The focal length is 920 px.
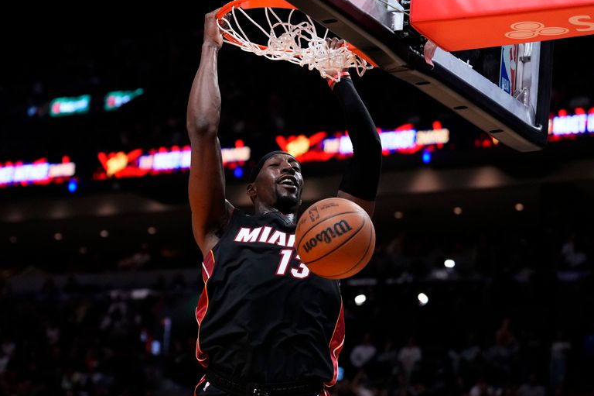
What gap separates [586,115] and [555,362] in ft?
14.0

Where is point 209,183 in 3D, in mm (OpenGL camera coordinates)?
(-391, 66, -4136)

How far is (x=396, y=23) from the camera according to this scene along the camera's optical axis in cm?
378

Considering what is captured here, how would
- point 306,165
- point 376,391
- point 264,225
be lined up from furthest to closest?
point 306,165 → point 376,391 → point 264,225

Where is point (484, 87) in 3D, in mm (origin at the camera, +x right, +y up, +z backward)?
(856, 501, -4203)

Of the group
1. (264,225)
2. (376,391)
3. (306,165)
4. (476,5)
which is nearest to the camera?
(476,5)

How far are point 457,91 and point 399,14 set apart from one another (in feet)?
1.52

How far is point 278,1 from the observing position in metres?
4.37

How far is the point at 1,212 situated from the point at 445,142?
10891 mm

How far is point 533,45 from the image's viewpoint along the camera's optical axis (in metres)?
4.57

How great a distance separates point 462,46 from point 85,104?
20.9 meters

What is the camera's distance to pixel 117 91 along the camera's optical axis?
23.3 m

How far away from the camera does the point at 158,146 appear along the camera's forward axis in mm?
17477

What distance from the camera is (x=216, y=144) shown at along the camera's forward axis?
165 inches

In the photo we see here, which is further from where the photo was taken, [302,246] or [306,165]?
[306,165]

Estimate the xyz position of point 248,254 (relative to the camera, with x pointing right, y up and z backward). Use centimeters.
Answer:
(-22, -25, -413)

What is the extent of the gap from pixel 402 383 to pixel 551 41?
8.15 meters

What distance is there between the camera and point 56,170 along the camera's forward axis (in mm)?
18475

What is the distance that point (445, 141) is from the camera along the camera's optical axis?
1520cm

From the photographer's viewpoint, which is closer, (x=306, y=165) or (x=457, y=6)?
(x=457, y=6)

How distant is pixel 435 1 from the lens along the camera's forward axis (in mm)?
3658

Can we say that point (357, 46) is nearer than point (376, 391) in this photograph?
Yes

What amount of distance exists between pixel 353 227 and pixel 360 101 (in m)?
0.83
